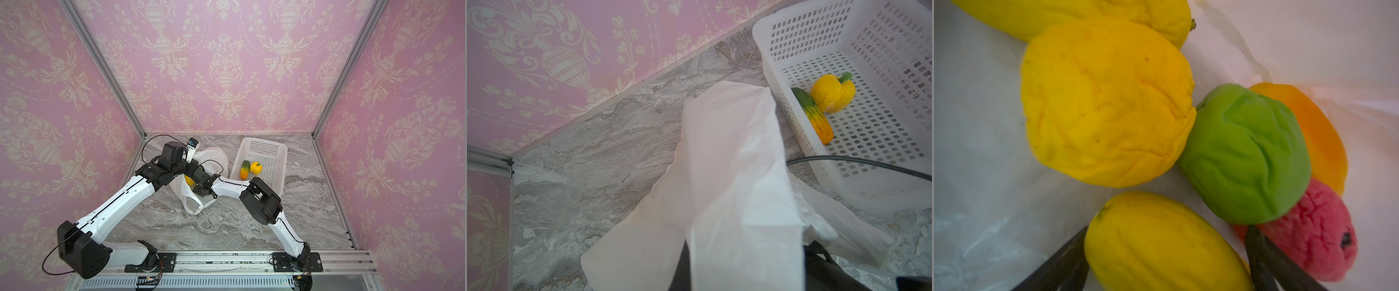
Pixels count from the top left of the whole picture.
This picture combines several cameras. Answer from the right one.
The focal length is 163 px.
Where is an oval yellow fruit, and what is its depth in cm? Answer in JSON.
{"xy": [1161, 254], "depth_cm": 6.6}
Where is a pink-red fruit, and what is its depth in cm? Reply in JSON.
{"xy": [1311, 233], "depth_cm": 9.1}
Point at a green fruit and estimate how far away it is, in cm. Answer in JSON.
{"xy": [1248, 155], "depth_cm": 7.2}
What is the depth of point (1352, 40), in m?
0.270
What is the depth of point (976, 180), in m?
0.081
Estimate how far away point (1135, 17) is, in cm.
7.5
